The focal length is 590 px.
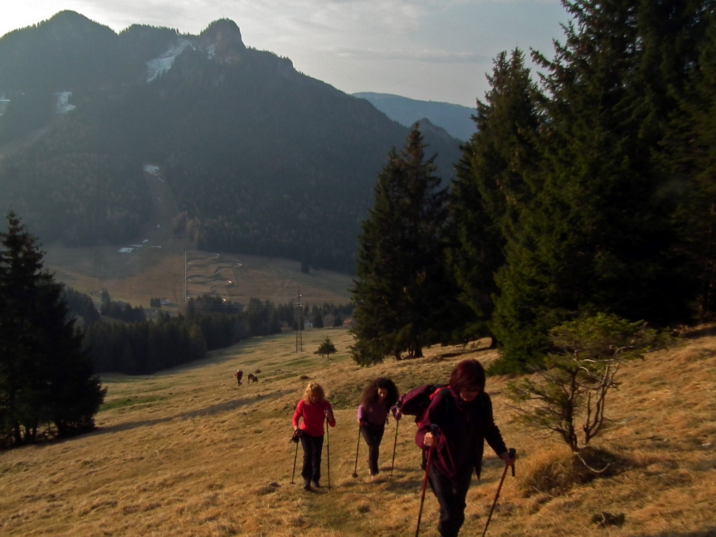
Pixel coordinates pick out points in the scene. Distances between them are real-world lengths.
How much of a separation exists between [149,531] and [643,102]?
19059mm

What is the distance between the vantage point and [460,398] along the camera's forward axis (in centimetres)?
635

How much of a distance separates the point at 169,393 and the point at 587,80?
39.1m

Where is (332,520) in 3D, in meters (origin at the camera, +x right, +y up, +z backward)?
(-0.42, -3.93, -9.16)

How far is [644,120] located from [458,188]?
12.6 metres

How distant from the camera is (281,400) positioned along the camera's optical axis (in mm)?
24263

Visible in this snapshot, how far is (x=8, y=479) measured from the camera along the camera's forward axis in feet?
63.8

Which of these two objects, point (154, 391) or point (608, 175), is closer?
point (608, 175)

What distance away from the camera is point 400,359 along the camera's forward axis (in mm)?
32700

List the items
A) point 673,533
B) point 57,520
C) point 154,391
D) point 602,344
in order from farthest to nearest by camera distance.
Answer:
point 154,391
point 57,520
point 602,344
point 673,533

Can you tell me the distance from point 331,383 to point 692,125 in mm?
15414

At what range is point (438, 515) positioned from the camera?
8382mm

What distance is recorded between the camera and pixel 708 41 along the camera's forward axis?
19.9 metres

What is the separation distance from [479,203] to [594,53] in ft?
28.5

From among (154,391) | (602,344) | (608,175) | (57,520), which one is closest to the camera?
(602,344)

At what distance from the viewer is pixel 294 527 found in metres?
8.84

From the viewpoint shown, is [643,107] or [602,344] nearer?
[602,344]

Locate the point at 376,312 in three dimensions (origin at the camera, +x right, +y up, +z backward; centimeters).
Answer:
(94, -240, -3219)

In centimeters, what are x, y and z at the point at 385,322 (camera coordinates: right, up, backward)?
(140, -294, -3199)

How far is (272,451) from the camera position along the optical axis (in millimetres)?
15741

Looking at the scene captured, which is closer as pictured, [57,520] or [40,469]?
[57,520]

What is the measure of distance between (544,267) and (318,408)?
947 cm

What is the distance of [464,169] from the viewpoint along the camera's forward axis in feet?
105
